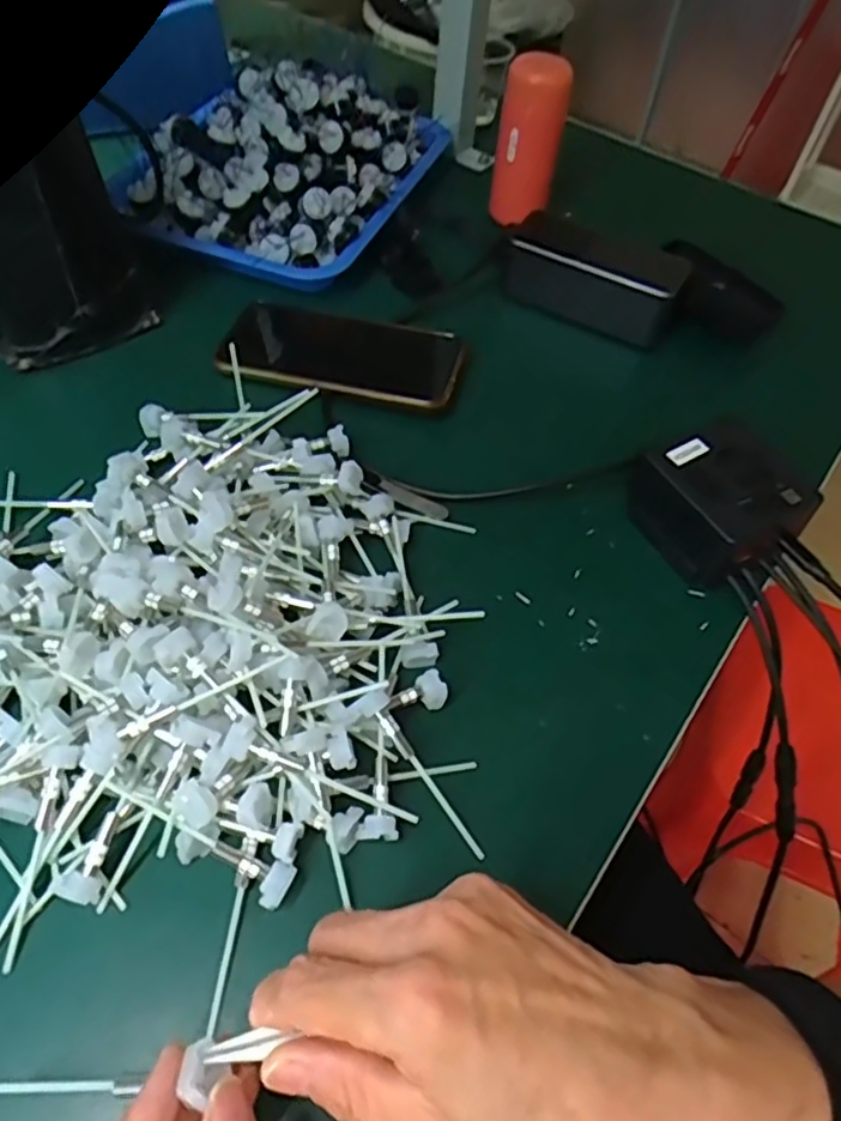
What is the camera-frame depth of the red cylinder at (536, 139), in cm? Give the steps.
Opposite edges: (544, 51), (514, 225)
True size parallel to the image plane ≈ 14.1 cm
Apparent size = √((544 - 514)² + (225 - 51)²) = 177 px
Focal length ≈ 720 px
Distance = focal length × true size / apparent size = 720 × 14.1 / 177 = 57.4 cm
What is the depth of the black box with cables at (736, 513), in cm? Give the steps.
Opposite edges: (656, 449), (755, 560)
True size parallel to the image plane ≈ 8.6 cm
Apparent size = √((755 - 656)² + (560 - 449)²) = 149 px
Distance = focal length × true size / apparent size = 720 × 8.6 / 149 = 41.6 cm
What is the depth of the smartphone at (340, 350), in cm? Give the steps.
Opposite edges: (225, 336), (460, 378)
True size parallel to the image plane ≈ 16.3 cm
Apparent size = √((460 - 225)² + (378 - 336)²) = 239 px
Distance = focal length × true size / apparent size = 720 × 16.3 / 239 = 49.1 cm
